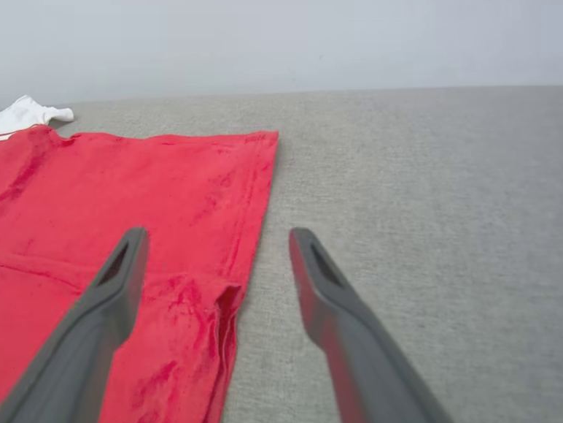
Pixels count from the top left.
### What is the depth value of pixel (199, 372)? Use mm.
Roughly 171mm.

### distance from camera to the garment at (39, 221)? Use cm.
Somewhere near 24.8cm.

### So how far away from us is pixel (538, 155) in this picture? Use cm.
Depth: 29.1cm.

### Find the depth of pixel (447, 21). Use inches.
Pixel (447, 21) sits about 18.9in away.

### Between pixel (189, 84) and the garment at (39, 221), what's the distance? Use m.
Best guess: 0.383m.

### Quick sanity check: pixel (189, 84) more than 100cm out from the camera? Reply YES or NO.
NO

